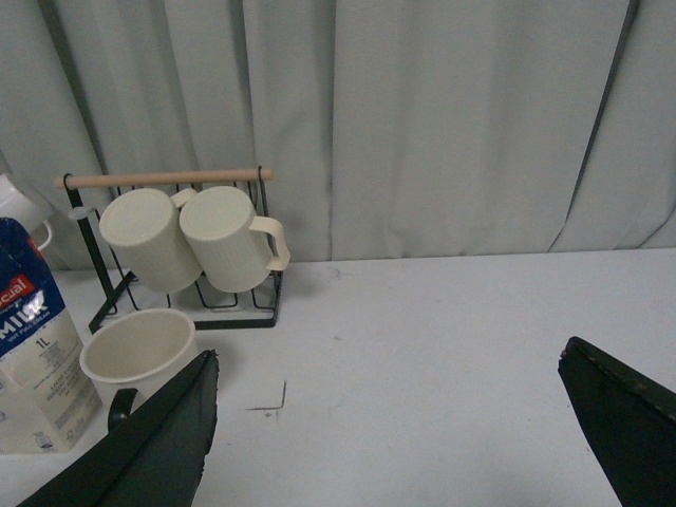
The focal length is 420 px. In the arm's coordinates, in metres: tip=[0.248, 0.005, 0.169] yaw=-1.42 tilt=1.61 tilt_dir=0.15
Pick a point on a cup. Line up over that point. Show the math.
Cup: pixel (222, 226)
Spot straight below the gripper: below the picture
Error right in the picture: about -0.127 m
Error up in the picture: about 0.302 m
Picture right, in the arm's axes = (cos(yaw), sin(yaw)) = (cos(-1.42), sin(-1.42)) = (0.150, -0.989)
Picture up, in the arm's axes = (-sin(yaw), cos(yaw)) = (0.989, 0.150)
Move = error right * picture right + error up * picture up = -0.127 * (0.150, -0.989) + 0.302 * (0.989, 0.150) = (0.280, 0.171) m
Target = tip + move = (0.248, 0.005) + (0.280, 0.171) = (0.528, 0.176) m
Length of the move = sqrt(0.280^2 + 0.171^2) = 0.328 m
Lined up to begin with (within 0.02 m)? 0.328 >= 0.02, so no
